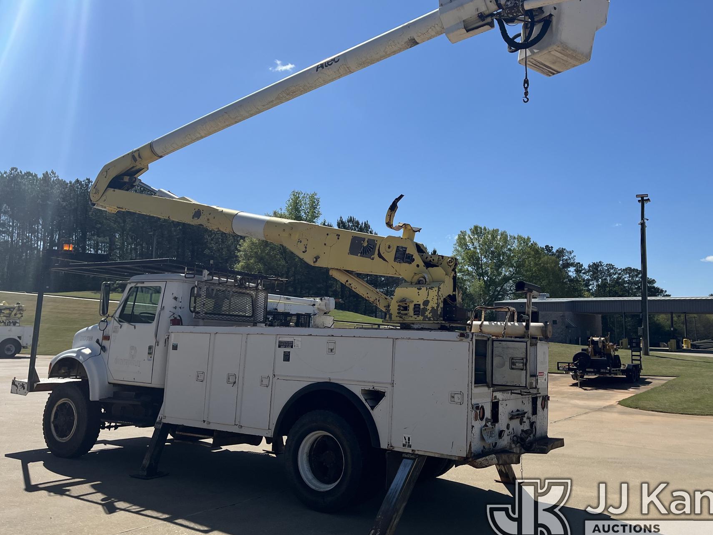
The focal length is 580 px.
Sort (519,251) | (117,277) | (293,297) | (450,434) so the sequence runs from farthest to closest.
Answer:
(519,251) → (293,297) → (117,277) → (450,434)

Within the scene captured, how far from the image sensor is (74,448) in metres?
8.99

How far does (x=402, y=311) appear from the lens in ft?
27.9

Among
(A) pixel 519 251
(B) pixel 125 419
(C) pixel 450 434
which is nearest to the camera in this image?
(C) pixel 450 434

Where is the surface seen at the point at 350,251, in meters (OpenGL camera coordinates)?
(-0.09, 0.25, -9.22)

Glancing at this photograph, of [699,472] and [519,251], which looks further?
[519,251]

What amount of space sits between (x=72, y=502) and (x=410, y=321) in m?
4.73

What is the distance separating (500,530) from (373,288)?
4458mm

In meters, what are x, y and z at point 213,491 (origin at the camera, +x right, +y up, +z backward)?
(-1.83, -2.87, -7.51)

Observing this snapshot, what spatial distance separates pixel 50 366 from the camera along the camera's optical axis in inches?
384

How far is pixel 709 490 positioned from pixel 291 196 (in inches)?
2205

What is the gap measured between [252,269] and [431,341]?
5716 cm

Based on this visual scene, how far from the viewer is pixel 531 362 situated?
21.9 feet

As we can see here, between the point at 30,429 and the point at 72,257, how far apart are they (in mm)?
4056

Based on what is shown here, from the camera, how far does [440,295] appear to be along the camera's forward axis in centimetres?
837

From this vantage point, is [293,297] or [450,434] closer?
[450,434]

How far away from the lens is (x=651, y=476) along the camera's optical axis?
859cm

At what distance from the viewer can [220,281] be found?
940 cm

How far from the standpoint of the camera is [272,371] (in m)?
7.13

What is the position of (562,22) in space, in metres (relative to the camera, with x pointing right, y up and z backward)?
(2.64, 3.12, -7.25)

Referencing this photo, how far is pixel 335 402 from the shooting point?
6.66 m

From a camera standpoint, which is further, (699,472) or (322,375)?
(699,472)

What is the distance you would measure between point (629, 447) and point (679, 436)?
7.79ft
